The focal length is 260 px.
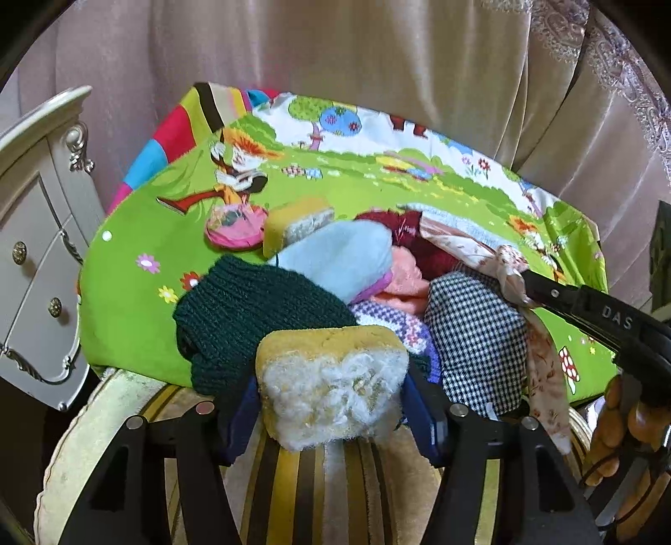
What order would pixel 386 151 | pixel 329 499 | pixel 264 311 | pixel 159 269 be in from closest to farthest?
1. pixel 329 499
2. pixel 264 311
3. pixel 159 269
4. pixel 386 151

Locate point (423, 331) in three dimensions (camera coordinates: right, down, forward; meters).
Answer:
(0.063, 0.028, 0.165)

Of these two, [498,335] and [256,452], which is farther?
[498,335]

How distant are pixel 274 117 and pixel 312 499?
63.2 centimetres

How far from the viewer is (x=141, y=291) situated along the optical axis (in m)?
0.17

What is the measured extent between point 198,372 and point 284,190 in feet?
0.89

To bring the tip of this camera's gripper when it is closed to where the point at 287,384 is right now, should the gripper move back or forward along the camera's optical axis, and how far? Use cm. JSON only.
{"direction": "back", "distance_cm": 4.1}

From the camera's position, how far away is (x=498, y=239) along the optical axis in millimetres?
242

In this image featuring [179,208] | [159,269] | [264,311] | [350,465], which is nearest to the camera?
[350,465]

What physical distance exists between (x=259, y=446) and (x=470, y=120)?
28.31 inches

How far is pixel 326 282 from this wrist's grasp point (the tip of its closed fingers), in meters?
0.04

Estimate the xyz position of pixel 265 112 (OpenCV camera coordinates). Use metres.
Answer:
(-0.145, -0.391, 0.464)

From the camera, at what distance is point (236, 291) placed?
142 millimetres

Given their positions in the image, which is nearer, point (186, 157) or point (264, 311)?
point (264, 311)

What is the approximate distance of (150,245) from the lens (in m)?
0.20

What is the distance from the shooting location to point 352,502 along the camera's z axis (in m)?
0.09

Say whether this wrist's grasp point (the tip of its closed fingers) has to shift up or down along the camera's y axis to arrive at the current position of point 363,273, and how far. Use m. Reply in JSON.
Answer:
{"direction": "up", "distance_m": 0.044}

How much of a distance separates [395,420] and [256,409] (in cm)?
6.0

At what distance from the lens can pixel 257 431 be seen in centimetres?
11.8

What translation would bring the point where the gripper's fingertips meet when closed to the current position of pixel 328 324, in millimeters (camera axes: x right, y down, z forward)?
(-1, -17, 2)

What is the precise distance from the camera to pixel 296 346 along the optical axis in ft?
0.32

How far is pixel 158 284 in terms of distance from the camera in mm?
183

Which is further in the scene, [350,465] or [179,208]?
[179,208]

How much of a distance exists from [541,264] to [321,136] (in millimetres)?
527

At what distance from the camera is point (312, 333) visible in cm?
10.5

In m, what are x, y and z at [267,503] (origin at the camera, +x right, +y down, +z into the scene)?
(-0.027, 0.091, 0.079)
